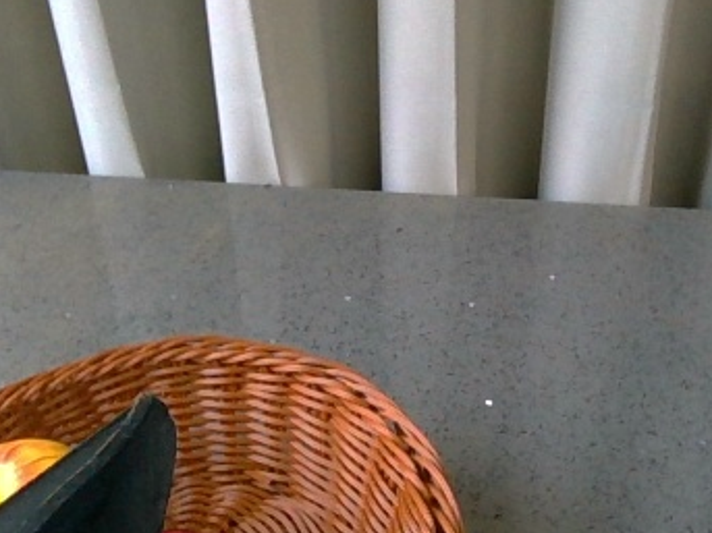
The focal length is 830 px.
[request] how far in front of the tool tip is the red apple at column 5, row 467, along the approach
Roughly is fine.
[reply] 0.16 meters
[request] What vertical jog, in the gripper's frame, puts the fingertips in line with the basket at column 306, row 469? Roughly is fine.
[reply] 0.21 meters down
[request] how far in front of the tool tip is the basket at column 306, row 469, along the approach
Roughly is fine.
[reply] 0.21 meters
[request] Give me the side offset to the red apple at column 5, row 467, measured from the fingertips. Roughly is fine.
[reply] 0.17 meters to the left
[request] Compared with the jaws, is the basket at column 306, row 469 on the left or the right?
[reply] Left
